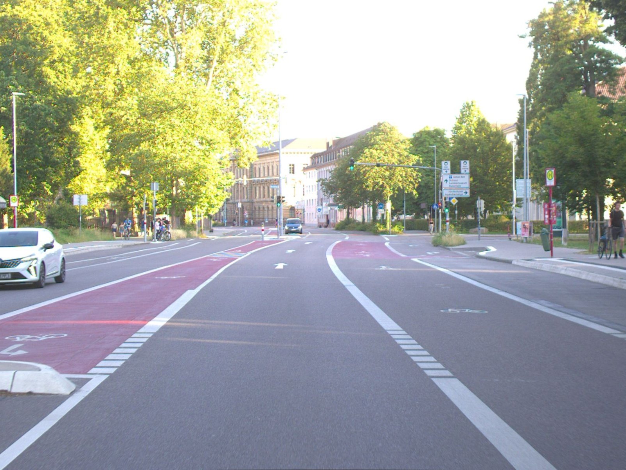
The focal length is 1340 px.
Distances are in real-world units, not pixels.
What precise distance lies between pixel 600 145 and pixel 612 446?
4529cm

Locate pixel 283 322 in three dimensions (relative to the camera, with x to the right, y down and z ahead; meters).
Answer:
(-0.45, 1.30, 20.15)

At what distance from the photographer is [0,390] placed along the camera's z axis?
11501 mm

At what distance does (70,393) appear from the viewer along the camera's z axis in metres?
11.5

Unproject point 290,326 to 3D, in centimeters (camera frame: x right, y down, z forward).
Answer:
(-32, 131, 1935)

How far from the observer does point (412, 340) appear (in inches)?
673

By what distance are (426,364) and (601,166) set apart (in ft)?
134

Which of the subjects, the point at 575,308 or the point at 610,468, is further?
the point at 575,308

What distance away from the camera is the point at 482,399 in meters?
11.6

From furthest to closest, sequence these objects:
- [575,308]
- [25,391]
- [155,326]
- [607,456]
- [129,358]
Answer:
[575,308] > [155,326] > [129,358] > [25,391] > [607,456]

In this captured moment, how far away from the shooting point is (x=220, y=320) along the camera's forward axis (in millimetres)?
20309

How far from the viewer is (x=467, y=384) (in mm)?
12639

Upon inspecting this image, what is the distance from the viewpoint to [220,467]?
835 centimetres

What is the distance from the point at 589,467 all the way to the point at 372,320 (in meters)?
12.2

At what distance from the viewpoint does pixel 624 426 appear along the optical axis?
33.3 feet

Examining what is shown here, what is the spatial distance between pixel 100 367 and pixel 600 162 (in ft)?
139

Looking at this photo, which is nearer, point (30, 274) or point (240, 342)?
point (240, 342)

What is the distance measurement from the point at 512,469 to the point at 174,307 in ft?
49.7

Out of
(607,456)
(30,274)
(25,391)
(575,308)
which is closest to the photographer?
(607,456)

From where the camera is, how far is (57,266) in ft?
105

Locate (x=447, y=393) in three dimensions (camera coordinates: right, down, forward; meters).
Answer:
(1.18, 1.39, 11.86)

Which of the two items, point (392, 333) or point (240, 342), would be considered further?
point (392, 333)

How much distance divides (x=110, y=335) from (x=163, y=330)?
101 cm
